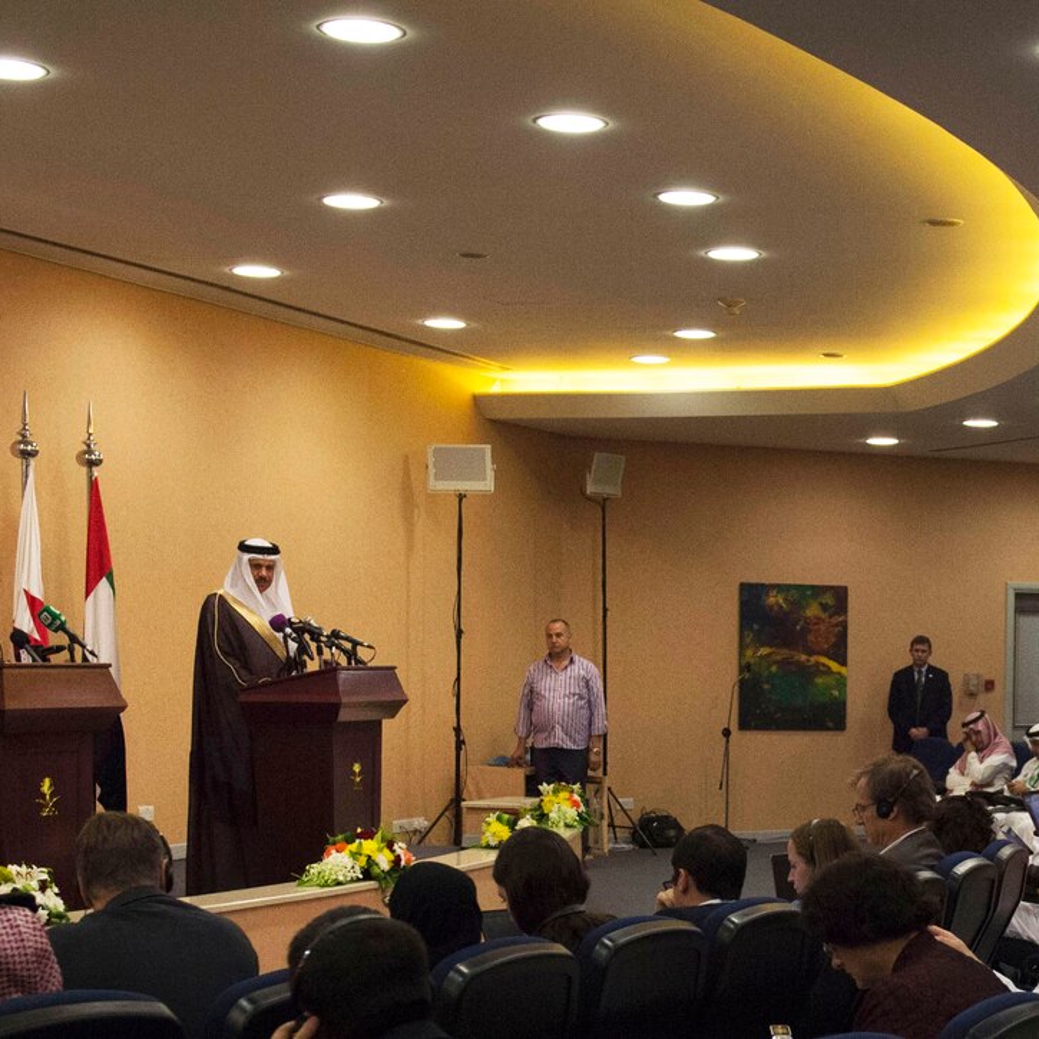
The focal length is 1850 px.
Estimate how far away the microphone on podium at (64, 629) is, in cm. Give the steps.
Edges: (41, 606), (93, 661)
Physical span ≈ 26.2 cm
Apparent span = √((93 - 41)² + (661 - 606)²) = 76 px
Distance from the camera = focal length × physical span / apparent span = 1850 × 26.2 / 76 = 637.8 cm
